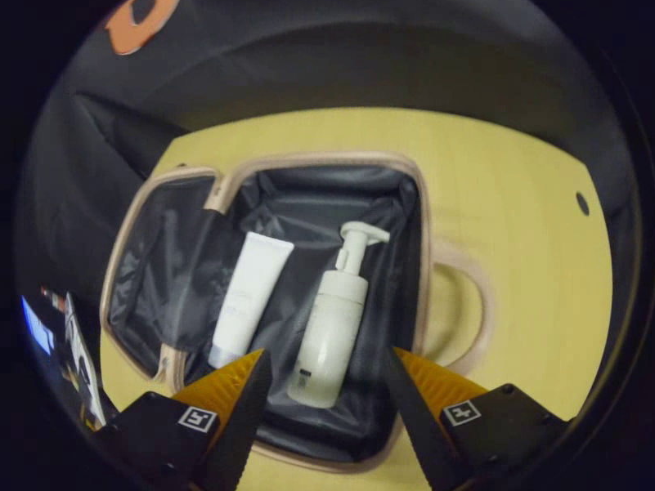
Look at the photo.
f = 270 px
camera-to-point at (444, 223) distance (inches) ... 12
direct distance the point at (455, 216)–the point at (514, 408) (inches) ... 12
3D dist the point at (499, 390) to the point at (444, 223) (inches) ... 11
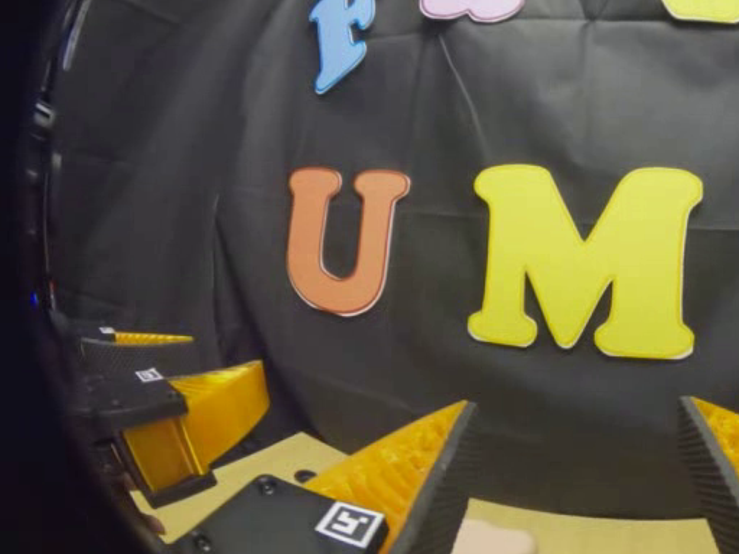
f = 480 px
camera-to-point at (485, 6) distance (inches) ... 27
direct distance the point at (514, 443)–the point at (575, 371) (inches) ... 8
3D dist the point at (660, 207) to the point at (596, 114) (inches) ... 7
